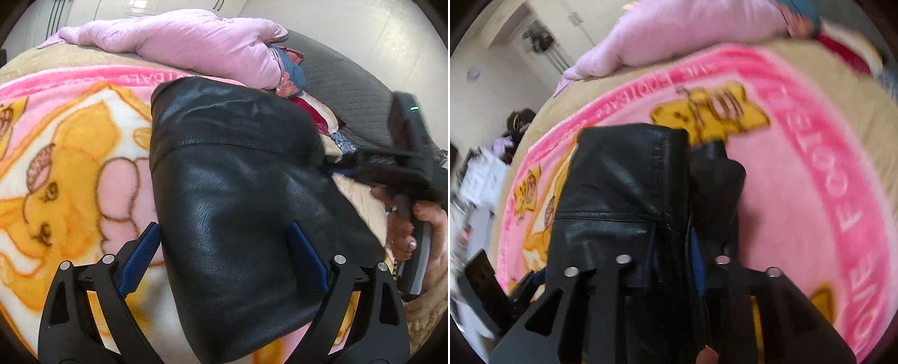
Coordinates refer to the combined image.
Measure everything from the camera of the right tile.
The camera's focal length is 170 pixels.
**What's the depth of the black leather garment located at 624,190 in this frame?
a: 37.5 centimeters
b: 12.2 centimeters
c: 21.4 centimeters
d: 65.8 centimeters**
b: 12.2 centimeters

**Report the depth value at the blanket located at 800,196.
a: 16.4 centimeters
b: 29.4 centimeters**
a: 16.4 centimeters

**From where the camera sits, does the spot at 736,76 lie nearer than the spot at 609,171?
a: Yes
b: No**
b: No

